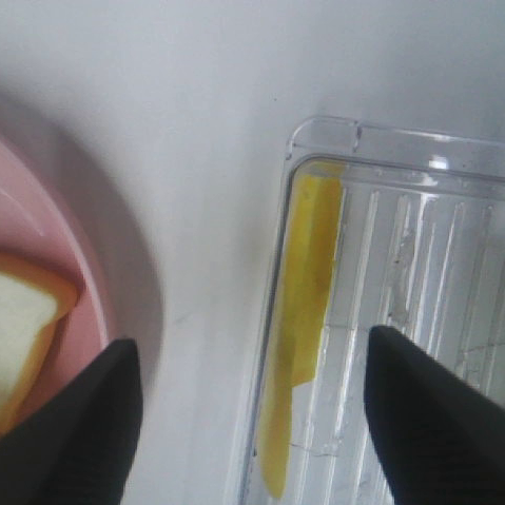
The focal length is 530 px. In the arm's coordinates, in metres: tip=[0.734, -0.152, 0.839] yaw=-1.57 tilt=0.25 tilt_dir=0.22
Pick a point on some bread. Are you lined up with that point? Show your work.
Bread: pixel (15, 300)
Where the gripper would land: (251, 288)
Gap right in the image ≈ -0.080 m
Gap up in the image ≈ 0.000 m
Image right, in the arm's axes = (cos(yaw), sin(yaw)) = (cos(-1.57), sin(-1.57)) = (0.001, -1.000)
Image up, in the arm's axes = (-sin(yaw), cos(yaw)) = (1.000, 0.001)
Move = gap right × image right + gap up × image up = -0.080 × (0.001, -1.000) + 0.000 × (1.000, 0.001) = (0.000, 0.080) m
Target = tip + move = (0.734, -0.152) + (0.000, 0.080) = (0.734, -0.072) m
Length of the move = √(0.000² + 0.080²) = 0.080 m
Lined up (within 0.02 m)? 0.080 ≥ 0.02, so no
